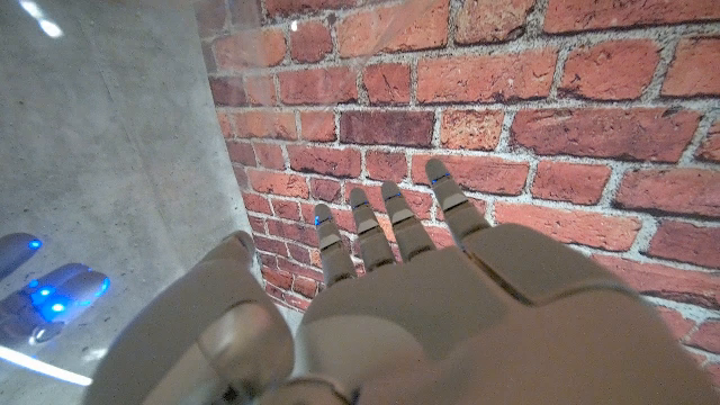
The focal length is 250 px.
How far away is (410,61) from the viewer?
39.1 cm

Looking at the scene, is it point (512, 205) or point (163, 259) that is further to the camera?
point (163, 259)

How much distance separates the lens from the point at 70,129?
458 millimetres

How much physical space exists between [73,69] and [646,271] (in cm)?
99.3

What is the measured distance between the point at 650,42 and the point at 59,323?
1.793 ft

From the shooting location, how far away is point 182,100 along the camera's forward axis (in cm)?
61.9

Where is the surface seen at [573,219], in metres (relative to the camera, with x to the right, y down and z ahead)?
(0.335, 0.015, 0.383)

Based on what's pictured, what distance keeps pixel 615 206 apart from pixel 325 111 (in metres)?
0.482

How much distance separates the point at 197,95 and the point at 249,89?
0.652 ft

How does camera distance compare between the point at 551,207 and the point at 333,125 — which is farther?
the point at 333,125

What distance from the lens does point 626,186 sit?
33.9 centimetres

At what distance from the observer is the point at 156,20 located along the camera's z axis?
1.801 ft

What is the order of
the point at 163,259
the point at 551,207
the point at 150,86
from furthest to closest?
the point at 163,259 → the point at 150,86 → the point at 551,207

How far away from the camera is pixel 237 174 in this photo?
0.700m

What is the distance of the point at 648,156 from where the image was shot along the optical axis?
317 mm

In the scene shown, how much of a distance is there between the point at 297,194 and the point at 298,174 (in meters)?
0.050

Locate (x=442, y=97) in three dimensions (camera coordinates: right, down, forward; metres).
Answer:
(0.138, -0.161, 0.391)

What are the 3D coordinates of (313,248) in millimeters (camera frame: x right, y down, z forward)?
(-114, 99, 690)

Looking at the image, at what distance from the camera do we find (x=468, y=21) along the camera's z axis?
33.9 cm

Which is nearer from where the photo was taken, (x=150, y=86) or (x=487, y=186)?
(x=487, y=186)

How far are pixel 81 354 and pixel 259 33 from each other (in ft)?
2.338

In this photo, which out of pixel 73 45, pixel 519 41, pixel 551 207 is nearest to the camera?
pixel 519 41

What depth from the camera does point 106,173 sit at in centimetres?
51.2
